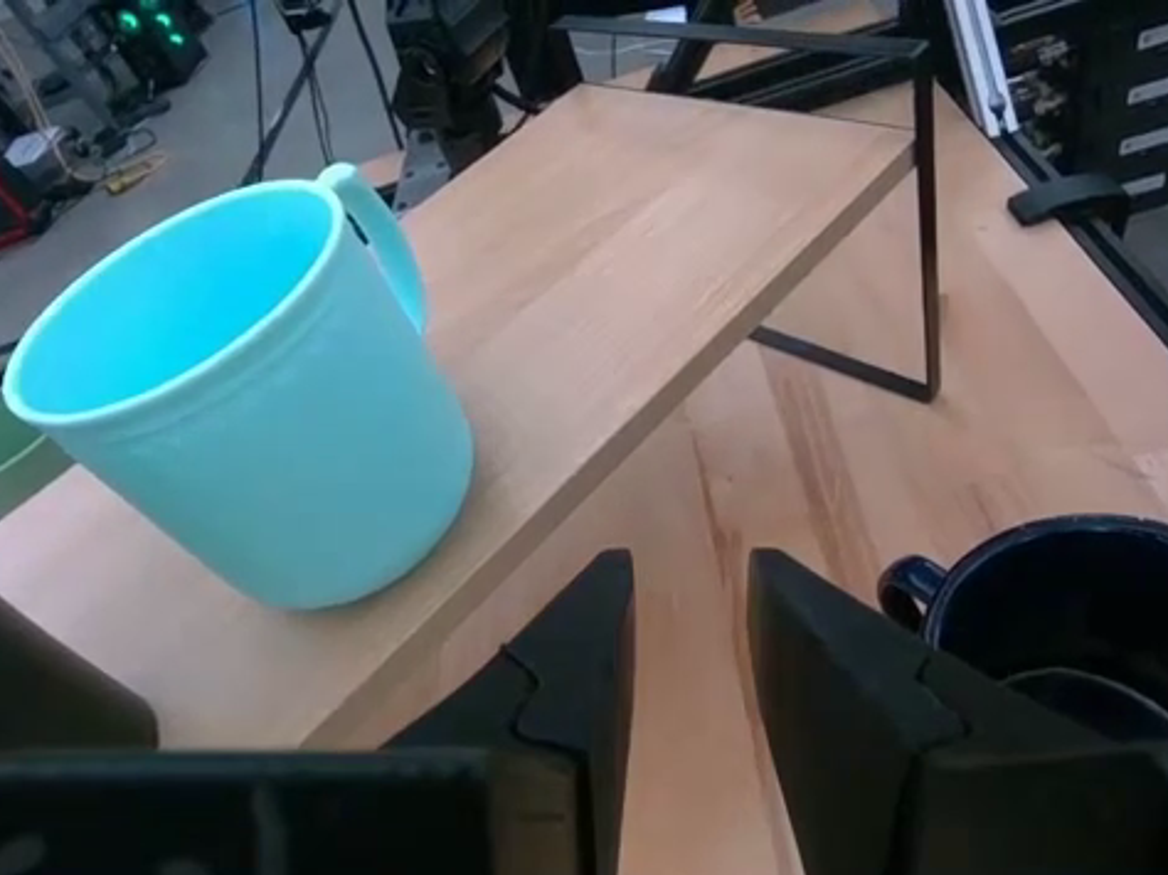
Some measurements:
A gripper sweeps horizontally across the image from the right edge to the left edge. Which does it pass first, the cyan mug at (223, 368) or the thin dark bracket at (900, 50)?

the thin dark bracket

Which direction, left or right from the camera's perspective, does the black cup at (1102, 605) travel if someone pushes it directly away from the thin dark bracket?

right

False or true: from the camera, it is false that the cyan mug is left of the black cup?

false

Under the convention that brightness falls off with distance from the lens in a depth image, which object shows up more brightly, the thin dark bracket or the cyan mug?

the cyan mug

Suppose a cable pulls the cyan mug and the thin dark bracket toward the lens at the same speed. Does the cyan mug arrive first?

yes

